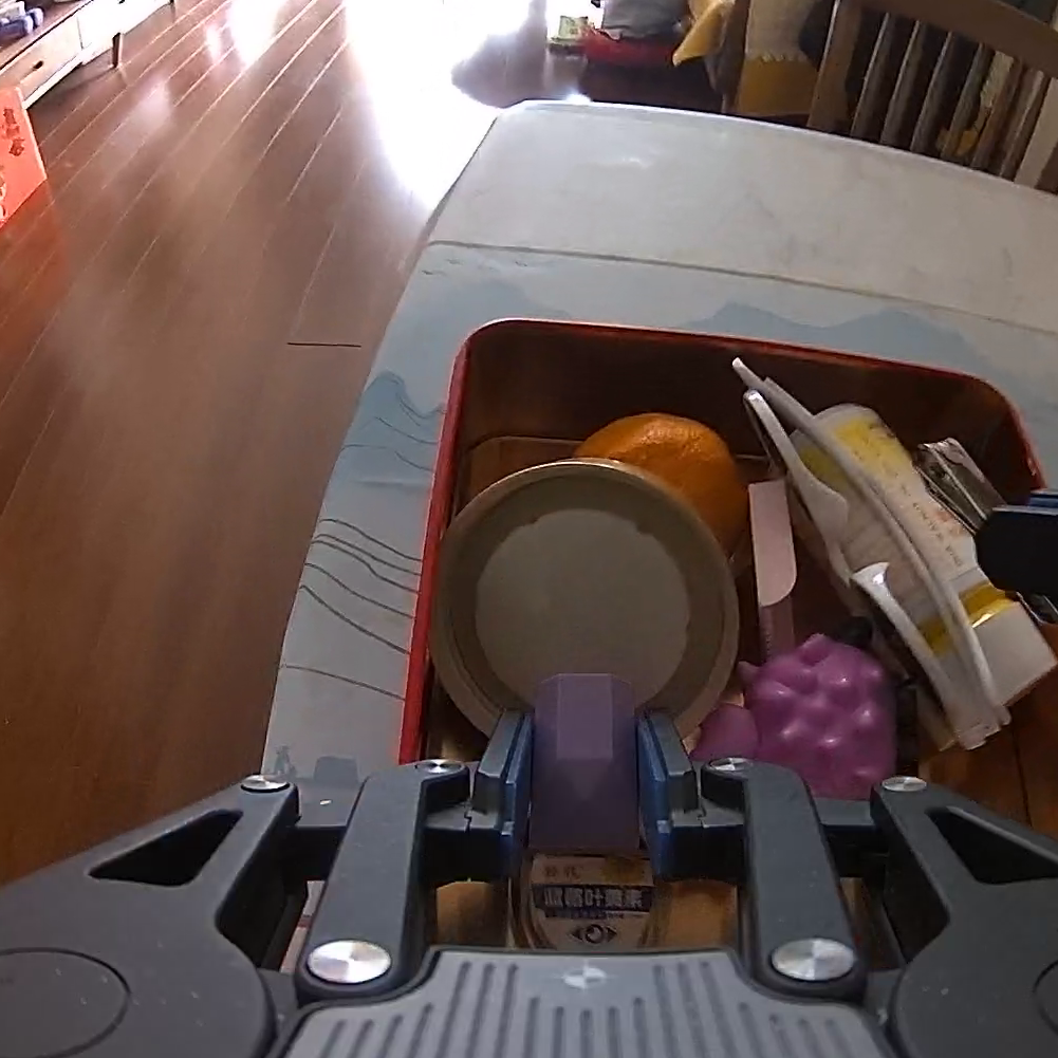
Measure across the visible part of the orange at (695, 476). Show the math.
Physical size: about 4.4 cm
Edge pixels: (613, 422), (747, 510)
Size in pixels = sqrt((747 - 613)^2 + (510 - 422)^2) = 160 px
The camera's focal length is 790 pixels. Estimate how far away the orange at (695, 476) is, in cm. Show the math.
Distance = focal length * physical size / size in pixels = 790 * 4.4 / 160 = 21.7 cm
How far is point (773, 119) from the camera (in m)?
1.72
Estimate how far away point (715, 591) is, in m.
0.18
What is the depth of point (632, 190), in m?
0.39
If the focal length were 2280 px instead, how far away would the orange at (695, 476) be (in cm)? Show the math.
Distance = focal length * physical size / size in pixels = 2280 * 4.4 / 160 = 62.7 cm
